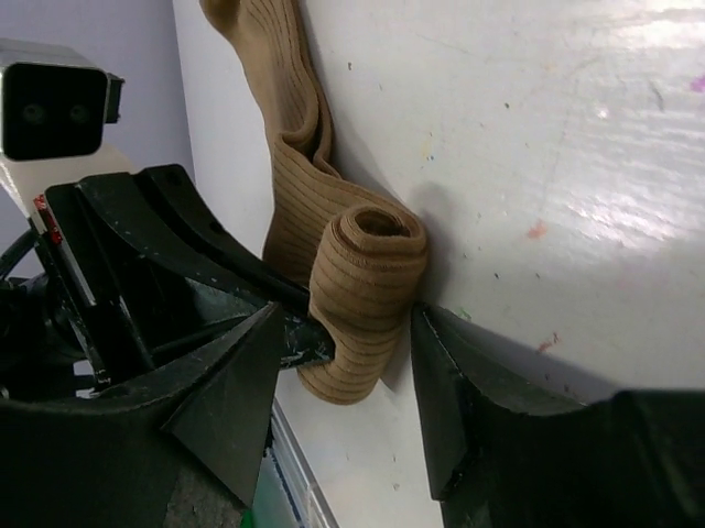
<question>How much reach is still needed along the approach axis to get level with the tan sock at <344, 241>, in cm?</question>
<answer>1.1 cm along the approach axis.</answer>
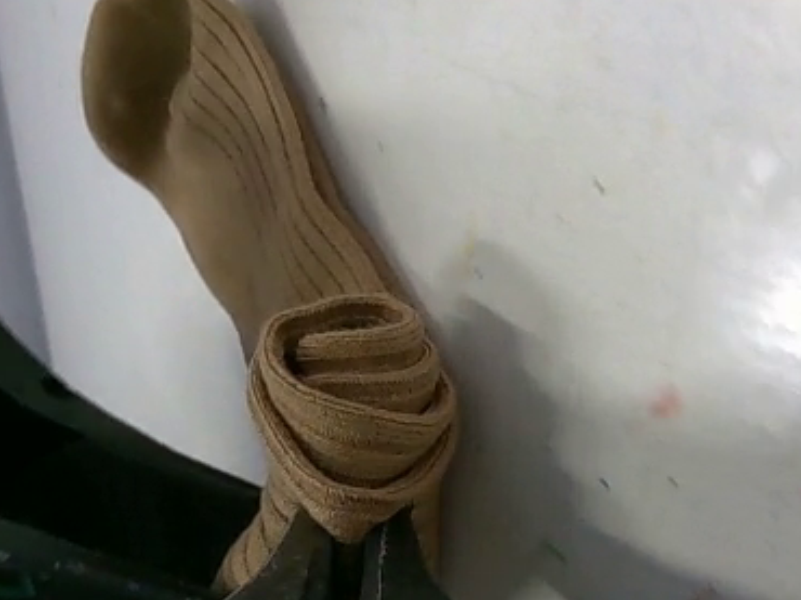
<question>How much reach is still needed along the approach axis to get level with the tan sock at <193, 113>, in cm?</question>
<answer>9.9 cm along the approach axis.</answer>
